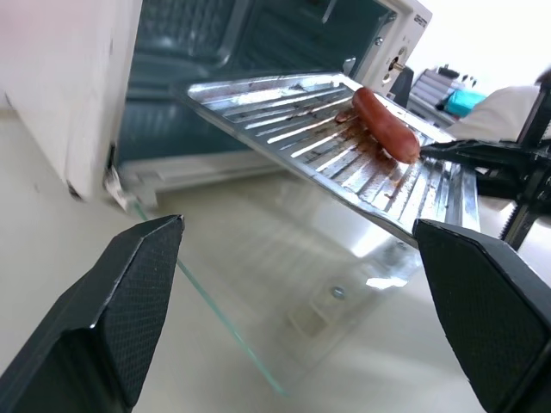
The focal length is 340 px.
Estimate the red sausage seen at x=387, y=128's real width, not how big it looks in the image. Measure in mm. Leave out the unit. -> 20
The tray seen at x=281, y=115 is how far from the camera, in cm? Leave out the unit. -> 24.5
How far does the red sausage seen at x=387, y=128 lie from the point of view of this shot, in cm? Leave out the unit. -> 25.5
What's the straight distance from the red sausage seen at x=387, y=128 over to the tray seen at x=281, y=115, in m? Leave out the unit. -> 0.081
